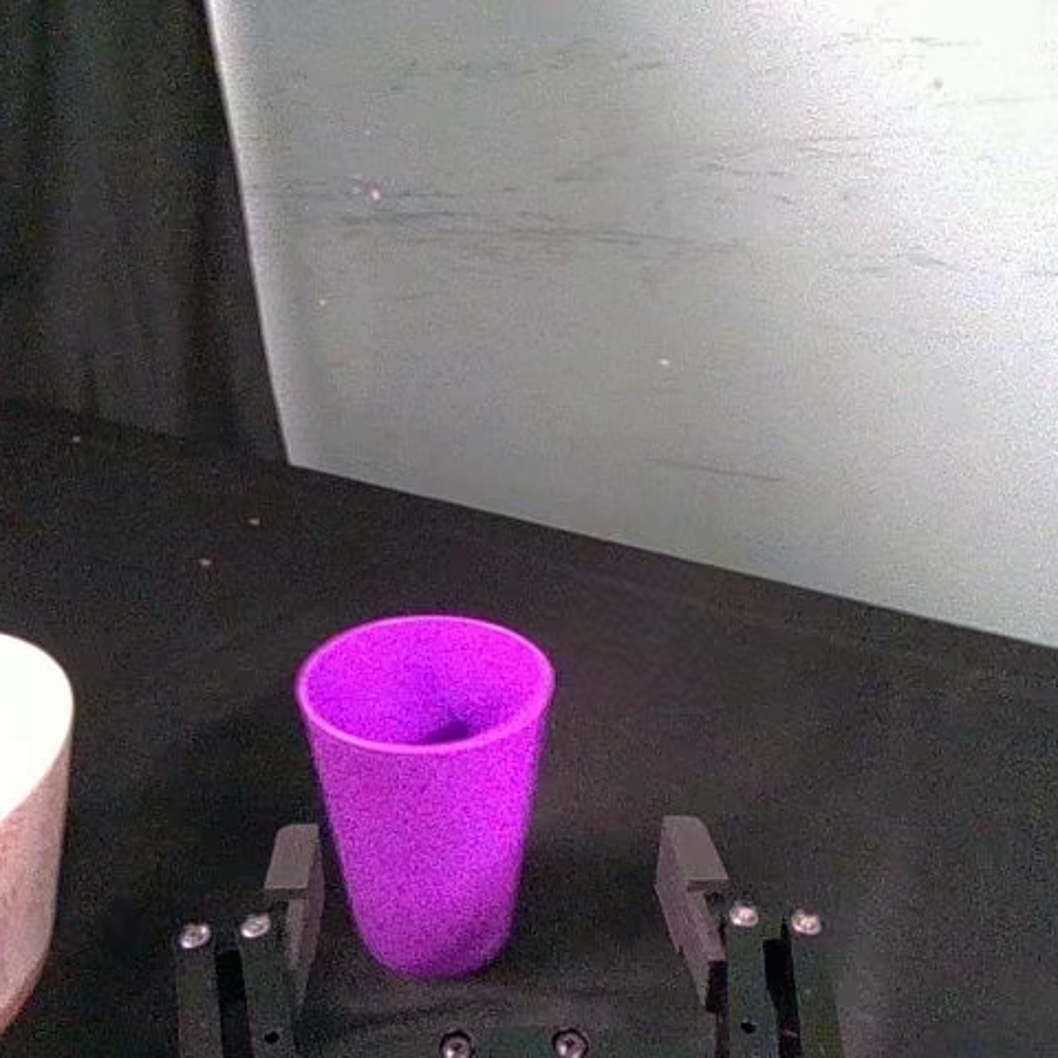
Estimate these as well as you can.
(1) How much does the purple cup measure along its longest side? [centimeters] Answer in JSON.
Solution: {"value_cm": 9.7}
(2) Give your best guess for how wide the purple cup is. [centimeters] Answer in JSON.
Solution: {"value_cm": 5.5}
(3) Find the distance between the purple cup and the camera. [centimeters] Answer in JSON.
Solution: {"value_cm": 26.0}
